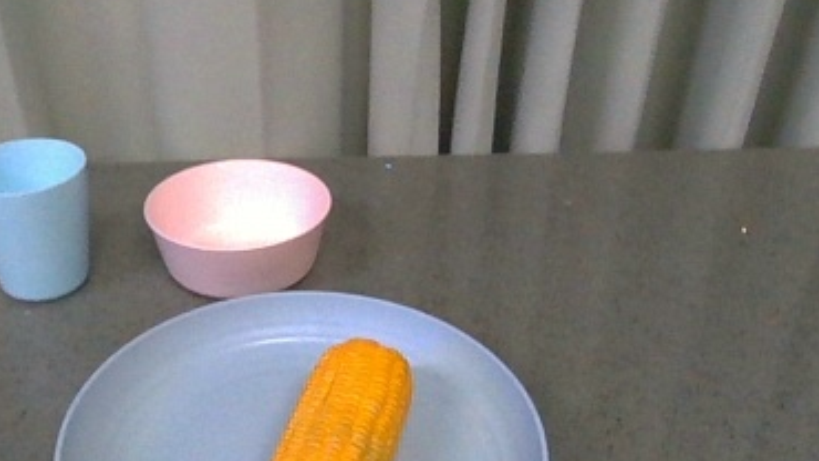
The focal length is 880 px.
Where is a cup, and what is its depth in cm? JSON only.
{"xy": [34, 207], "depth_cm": 50.2}
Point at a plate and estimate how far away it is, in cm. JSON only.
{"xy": [171, 433], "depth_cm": 43.6}
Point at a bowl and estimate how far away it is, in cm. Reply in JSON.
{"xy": [235, 224], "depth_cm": 59.9}
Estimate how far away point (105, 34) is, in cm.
67.6
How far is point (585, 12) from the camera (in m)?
0.663
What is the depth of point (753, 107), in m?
0.706
